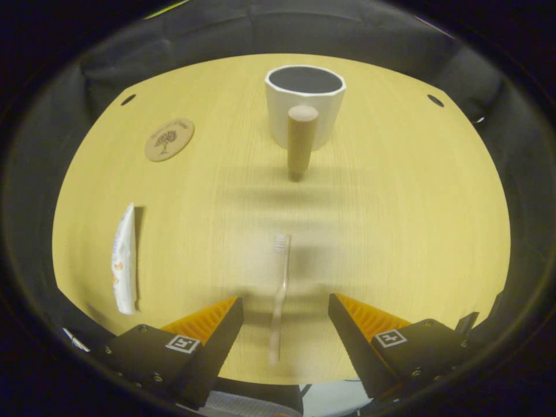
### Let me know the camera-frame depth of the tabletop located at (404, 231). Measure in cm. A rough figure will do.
19

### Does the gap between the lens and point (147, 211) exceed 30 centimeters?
no

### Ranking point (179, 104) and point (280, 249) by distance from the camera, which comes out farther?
point (179, 104)

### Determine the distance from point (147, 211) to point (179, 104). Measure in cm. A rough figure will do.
24

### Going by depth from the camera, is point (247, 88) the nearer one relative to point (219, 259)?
no

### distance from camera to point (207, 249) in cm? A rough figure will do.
19

